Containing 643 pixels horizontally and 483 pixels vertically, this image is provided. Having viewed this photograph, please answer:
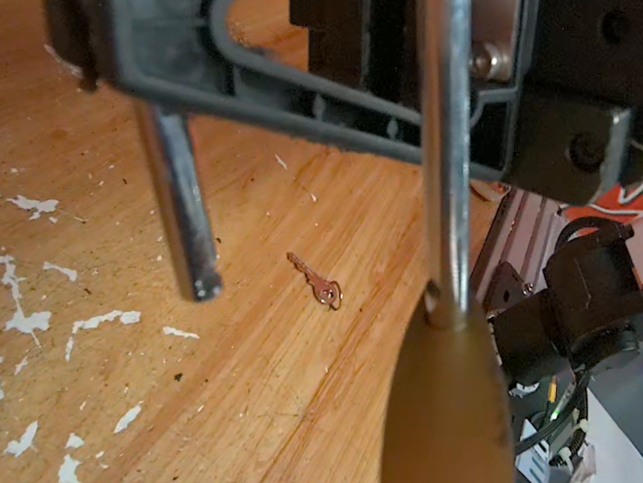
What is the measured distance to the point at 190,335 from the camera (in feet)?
1.095

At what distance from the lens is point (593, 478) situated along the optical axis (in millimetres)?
501

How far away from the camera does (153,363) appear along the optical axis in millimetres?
315

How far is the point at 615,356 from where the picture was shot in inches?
15.17

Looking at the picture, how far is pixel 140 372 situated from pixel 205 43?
0.255 m

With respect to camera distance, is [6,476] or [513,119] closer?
[513,119]

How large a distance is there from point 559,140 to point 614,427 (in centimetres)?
55.7

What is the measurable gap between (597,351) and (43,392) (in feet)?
1.074

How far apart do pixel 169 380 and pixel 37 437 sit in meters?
0.059

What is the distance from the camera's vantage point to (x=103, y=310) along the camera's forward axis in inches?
12.31

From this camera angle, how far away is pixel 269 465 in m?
0.328

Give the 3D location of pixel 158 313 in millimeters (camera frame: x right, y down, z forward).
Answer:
(-79, 32, 328)

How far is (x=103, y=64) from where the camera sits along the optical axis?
0.242 ft

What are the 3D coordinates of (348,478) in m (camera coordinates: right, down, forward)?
(0.020, 0.126, 0.353)

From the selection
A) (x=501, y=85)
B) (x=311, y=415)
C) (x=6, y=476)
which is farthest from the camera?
(x=311, y=415)

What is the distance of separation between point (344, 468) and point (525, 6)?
0.300 m

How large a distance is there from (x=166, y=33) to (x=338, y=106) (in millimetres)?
30

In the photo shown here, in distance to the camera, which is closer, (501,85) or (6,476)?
(501,85)

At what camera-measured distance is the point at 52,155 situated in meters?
0.331

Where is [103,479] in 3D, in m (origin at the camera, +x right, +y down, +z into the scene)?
(-0.087, 0.093, 0.282)

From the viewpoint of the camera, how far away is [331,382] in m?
0.375

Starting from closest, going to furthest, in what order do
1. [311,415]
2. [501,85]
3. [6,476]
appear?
[501,85] → [6,476] → [311,415]
